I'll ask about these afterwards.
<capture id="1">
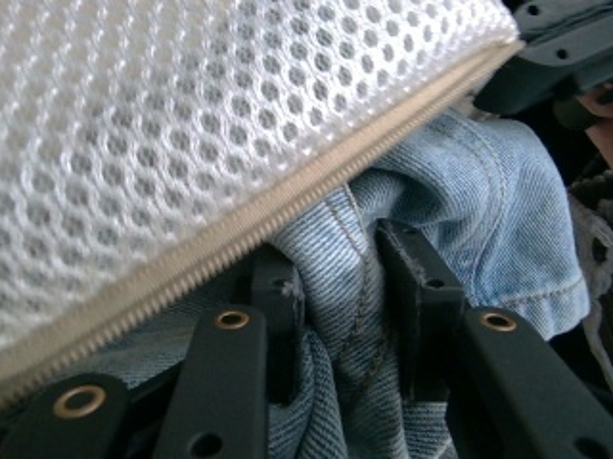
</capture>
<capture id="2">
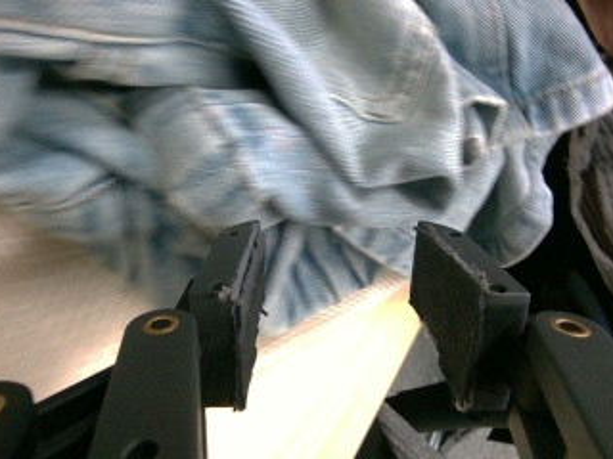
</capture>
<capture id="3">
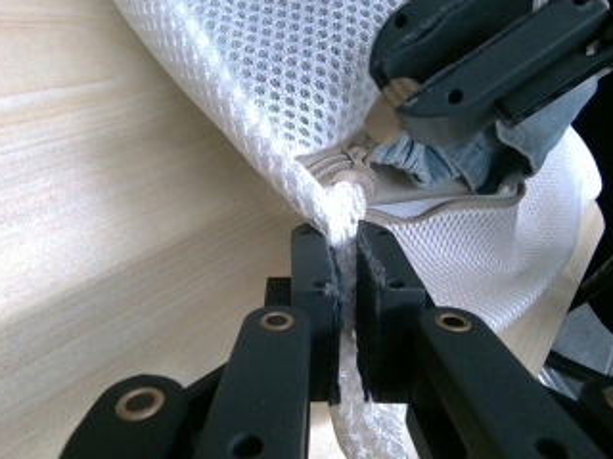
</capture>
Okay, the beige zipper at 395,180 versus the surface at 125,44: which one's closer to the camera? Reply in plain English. Looking at the beige zipper at 395,180 and the surface at 125,44, the camera sits closer to the surface at 125,44.
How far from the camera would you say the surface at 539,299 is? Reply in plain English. Relative to the camera, the surface at 539,299 sits at a depth of 26.5 cm.
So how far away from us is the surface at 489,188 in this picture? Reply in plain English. The distance between the lens and the surface at 489,188 is 24.2 cm.
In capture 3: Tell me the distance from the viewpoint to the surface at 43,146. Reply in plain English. The surface at 43,146 sits 13.8 cm from the camera.
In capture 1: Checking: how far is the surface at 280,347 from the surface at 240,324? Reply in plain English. As the crow flies, the surface at 280,347 to the surface at 240,324 is 1.2 cm.
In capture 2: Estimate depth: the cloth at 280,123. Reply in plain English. The camera is separated from the cloth at 280,123 by 12.3 cm.
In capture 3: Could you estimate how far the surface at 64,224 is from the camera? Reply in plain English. The z-distance from the camera to the surface at 64,224 is 13.2 cm.
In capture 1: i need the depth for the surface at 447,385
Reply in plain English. Along the camera's viewing axis, the surface at 447,385 is 8.1 cm out.
